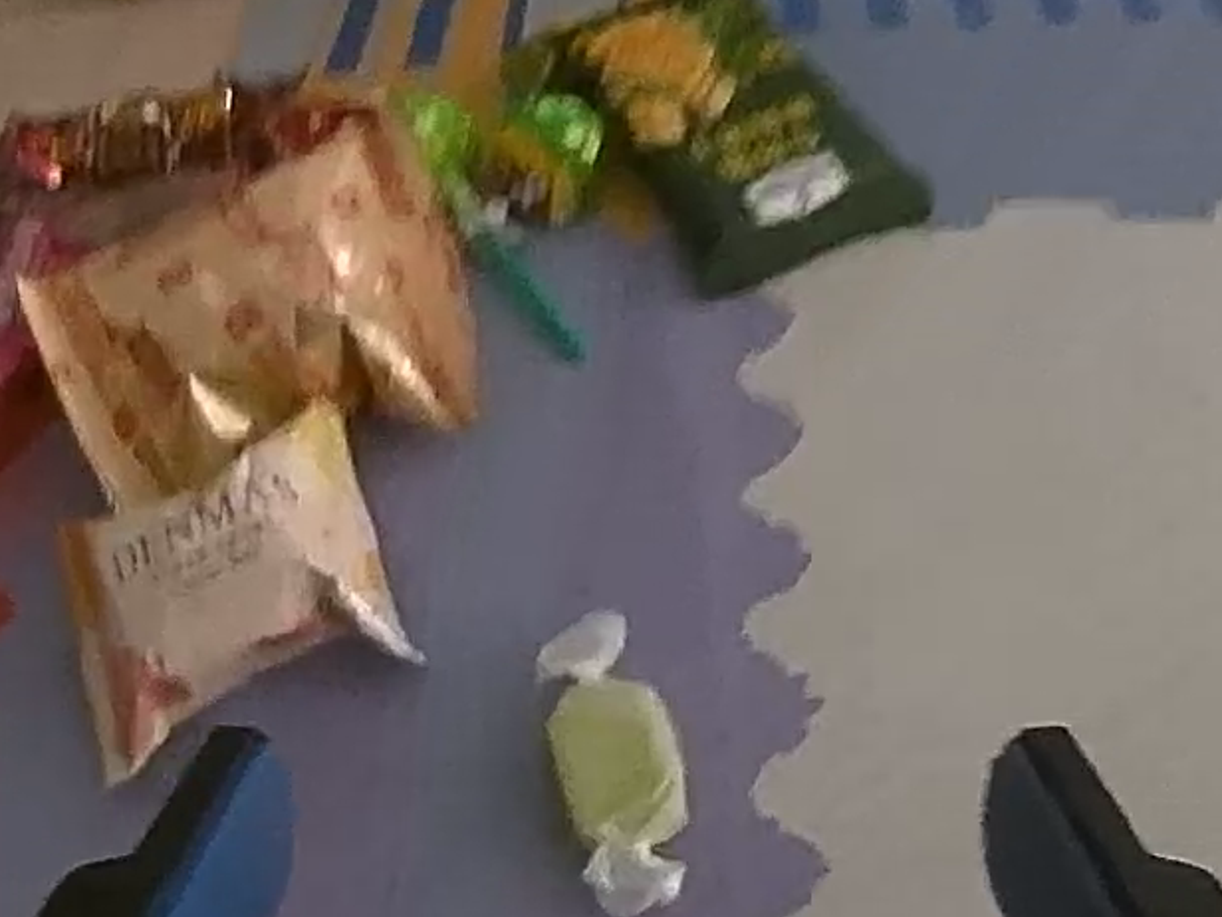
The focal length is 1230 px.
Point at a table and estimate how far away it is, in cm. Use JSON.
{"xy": [1217, 433], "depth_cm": 20.9}
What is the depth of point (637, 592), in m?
0.20
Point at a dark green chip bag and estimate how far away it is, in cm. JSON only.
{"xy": [748, 153], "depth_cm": 24.7}
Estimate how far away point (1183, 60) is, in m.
0.28
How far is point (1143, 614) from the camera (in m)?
0.19
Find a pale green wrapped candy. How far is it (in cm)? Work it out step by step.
Location: (615, 761)
Edges: (554, 783), (682, 745)
Size in pixels = √((682 - 554)² + (783 - 745)²) = 134 px
Actual size ≈ 1.9 cm
Distance = focal length × actual size / size in pixels = 1230 × 1.9 / 134 = 17.4 cm
